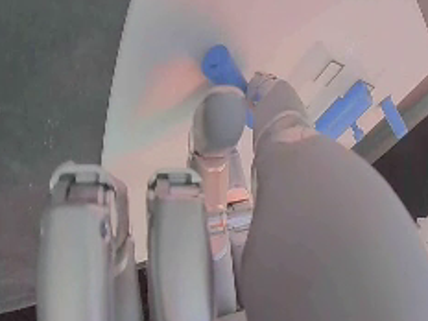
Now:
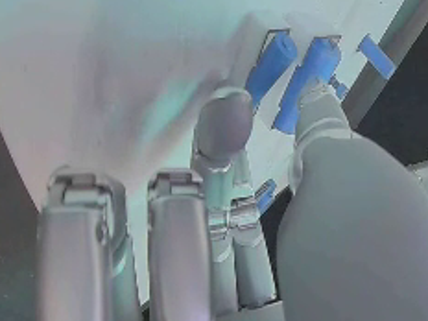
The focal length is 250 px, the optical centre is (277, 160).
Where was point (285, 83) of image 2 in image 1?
[322, 109]
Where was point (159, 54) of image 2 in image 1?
[259, 33]
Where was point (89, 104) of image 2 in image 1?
[198, 40]
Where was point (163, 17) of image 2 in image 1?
[273, 8]
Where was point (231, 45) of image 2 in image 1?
[301, 54]
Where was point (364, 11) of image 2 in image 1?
[392, 73]
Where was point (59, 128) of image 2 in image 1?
[169, 45]
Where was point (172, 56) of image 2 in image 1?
[265, 39]
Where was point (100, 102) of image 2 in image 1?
[206, 44]
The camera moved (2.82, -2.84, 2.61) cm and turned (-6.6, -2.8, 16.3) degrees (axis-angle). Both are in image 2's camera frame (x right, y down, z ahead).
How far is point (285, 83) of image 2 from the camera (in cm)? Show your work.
Same point in image 1: (322, 109)
Lens distortion: too large to triangulate
Depth by eye: about 16.1 cm
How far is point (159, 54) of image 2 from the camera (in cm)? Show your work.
Same point in image 1: (259, 33)
Lens distortion: too large to triangulate
Depth by eye: about 9.3 cm
